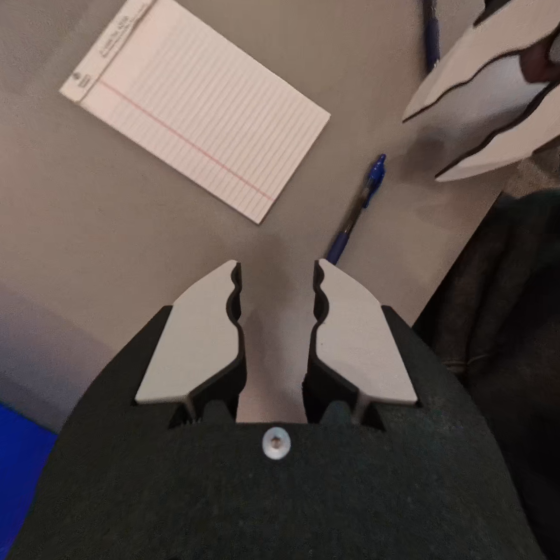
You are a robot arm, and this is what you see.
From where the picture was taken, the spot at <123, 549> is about 3.7 centimetres away.
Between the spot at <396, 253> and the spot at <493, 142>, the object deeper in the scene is the spot at <396, 253>.
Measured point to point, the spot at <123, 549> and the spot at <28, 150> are 30.1 centimetres apart.
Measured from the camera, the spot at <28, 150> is 20.5 centimetres away.
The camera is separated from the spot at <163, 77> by 21.3 centimetres.
